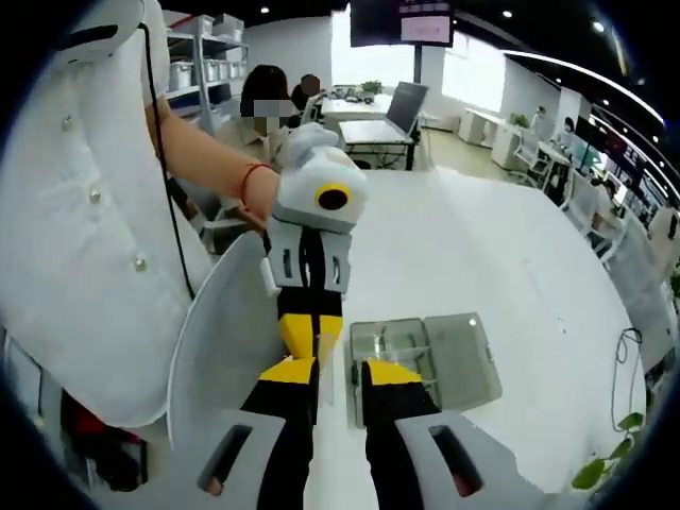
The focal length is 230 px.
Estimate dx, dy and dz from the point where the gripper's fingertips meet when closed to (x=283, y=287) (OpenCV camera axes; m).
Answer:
(-0.047, -0.041, 0.038)

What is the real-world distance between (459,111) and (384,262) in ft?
16.740

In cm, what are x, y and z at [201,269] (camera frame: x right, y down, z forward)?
(-19.6, 1.4, 27.3)

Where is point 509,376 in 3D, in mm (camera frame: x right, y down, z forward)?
(303, 211, 276)

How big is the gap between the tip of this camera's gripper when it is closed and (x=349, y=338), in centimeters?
24.4

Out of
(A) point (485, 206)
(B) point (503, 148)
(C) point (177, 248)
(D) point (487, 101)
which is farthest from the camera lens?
(D) point (487, 101)

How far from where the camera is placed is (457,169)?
262.4 cm

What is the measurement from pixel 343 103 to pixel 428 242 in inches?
97.91

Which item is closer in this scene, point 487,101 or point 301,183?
point 301,183

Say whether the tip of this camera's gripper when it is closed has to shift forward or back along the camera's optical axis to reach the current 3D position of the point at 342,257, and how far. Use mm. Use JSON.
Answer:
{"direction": "forward", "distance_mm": 78}

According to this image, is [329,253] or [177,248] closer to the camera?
[329,253]

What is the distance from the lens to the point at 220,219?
913 mm

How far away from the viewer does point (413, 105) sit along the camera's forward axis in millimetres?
691

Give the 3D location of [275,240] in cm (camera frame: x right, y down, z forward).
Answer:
(-5.3, -1.5, 17.7)

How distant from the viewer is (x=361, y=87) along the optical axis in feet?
7.942

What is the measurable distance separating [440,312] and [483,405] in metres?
0.196

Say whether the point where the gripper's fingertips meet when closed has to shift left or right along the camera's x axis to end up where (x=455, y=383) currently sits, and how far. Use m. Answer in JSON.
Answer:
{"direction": "right", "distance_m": 0.169}

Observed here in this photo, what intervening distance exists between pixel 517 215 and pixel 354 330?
73.7cm

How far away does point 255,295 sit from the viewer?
1.074 ft

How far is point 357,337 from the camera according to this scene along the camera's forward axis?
0.352 metres

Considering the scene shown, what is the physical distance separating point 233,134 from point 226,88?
7.149 feet

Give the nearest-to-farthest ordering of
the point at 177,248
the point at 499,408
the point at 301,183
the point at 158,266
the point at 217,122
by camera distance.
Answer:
1. the point at 301,183
2. the point at 158,266
3. the point at 177,248
4. the point at 499,408
5. the point at 217,122

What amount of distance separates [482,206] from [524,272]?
292 mm

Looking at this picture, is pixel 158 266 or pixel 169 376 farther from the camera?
pixel 158 266

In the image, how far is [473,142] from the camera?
11.780 ft

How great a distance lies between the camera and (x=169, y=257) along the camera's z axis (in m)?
0.204

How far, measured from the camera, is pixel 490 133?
330.7 centimetres
